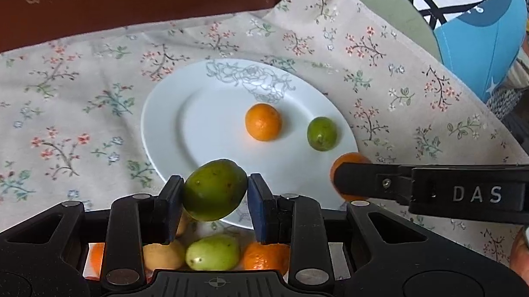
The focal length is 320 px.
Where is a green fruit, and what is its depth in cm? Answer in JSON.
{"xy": [213, 191], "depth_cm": 13.7}
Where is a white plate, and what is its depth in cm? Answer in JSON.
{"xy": [192, 119], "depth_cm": 29.5}
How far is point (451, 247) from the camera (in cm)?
6.0
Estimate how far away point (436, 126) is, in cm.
31.6
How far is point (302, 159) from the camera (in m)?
0.283
